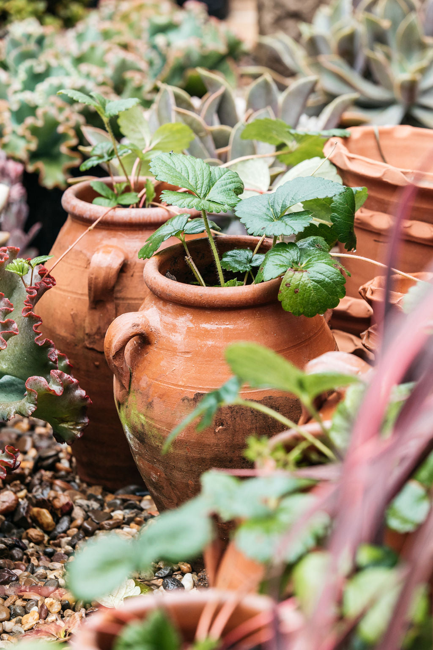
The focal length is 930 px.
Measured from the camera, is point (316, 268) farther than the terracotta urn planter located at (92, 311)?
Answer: No.
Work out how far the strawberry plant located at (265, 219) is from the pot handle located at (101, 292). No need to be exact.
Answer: 22 cm.
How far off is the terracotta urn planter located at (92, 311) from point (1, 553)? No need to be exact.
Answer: 25 cm.
